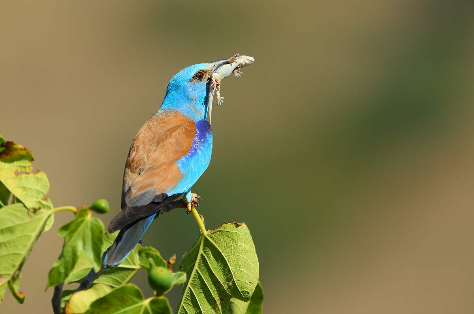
How far do you reckon the european roller near (170, 152) is from the thin green stem near (198, 221)? Straight line: 0.152 m.
Find the difference in distance from the camera, the european roller near (170, 152) versus the thin green stem near (198, 221). Around 0.121 m deeper.
Under 0.71 m from the camera, the spot at (211, 79)? no
Please compare the spot at (202, 144) and the spot at (241, 231) and say which is nearer to the camera. I'd say the spot at (241, 231).
How far apart are the spot at (163, 167) and the spot at (241, 231) in real space, point to point? 0.163 m
